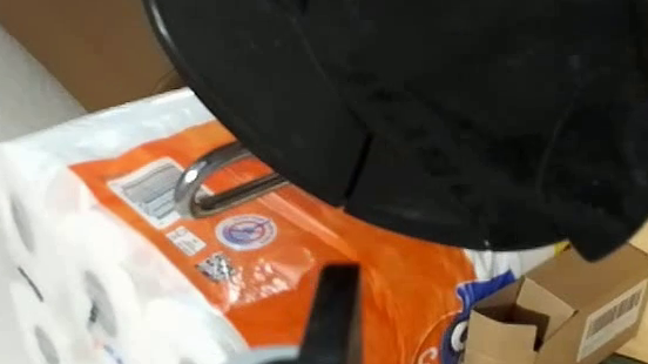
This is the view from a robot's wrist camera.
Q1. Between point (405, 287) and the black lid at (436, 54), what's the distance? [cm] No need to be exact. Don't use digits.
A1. thirty centimetres

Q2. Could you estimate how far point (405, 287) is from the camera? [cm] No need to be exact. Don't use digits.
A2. fifty centimetres

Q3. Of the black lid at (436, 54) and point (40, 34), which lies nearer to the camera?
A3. the black lid at (436, 54)

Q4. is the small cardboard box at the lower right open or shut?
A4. It's open at one end, with a flap sticking out.

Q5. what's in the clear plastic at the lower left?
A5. White paper rolls

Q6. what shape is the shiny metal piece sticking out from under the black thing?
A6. It's a long narrow loop with a rounded end.

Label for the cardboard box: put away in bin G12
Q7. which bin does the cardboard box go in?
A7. It goes in bin G12.

